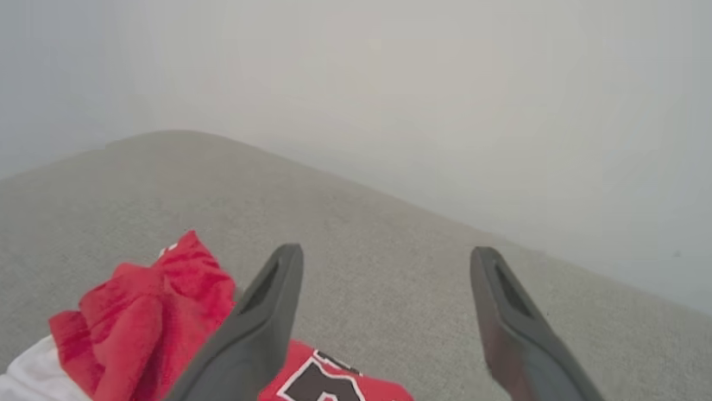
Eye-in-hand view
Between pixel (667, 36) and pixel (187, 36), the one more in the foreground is pixel (667, 36).
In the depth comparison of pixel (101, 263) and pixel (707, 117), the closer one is pixel (101, 263).
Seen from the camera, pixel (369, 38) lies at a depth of 26.1 inches.
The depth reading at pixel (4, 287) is 13.8 inches.
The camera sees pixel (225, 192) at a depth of 19.3 inches.
